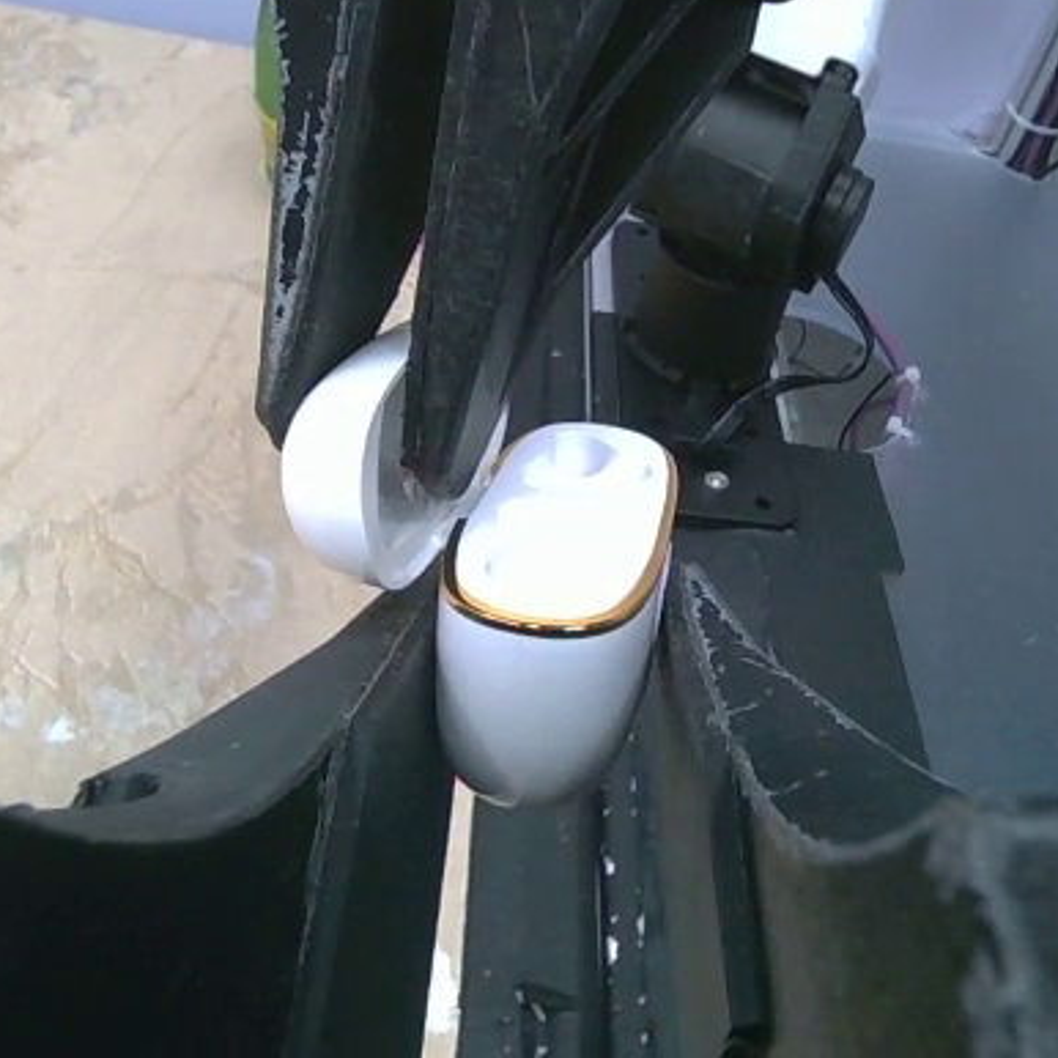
Width across the white charging case located at (x=555, y=566), please. In cm, please.
2.3
how long is the thing, the white charging case located at (x=555, y=566)
In cm, please.
4.5
How far away from the viewer does the lid located at (x=360, y=511) sit? In cm, please.
10.6
